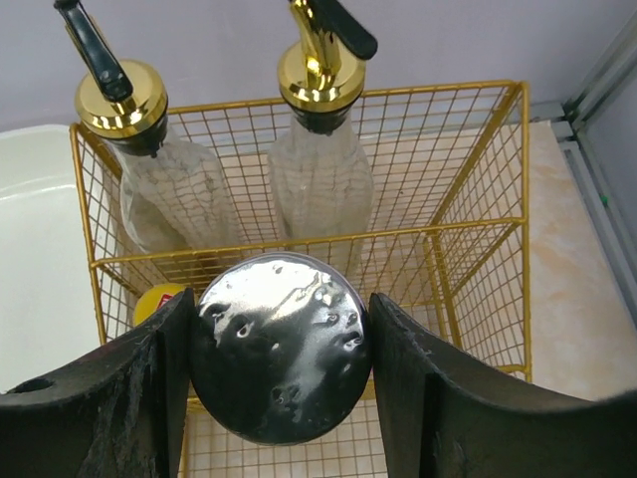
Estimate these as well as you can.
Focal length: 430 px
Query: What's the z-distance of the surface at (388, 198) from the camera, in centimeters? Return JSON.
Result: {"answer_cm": 48.2}
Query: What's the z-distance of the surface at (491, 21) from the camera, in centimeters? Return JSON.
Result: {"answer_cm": 43.0}
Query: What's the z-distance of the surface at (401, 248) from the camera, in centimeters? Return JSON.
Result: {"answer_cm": 45.2}
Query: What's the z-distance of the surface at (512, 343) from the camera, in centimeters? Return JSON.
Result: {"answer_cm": 41.5}
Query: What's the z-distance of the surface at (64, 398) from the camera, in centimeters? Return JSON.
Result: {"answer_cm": 5.9}
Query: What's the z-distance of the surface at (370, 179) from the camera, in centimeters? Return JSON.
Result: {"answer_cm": 23.4}
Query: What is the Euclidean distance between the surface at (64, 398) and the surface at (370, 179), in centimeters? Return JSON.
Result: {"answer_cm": 19.5}
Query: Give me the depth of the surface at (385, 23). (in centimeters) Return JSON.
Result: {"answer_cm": 41.3}
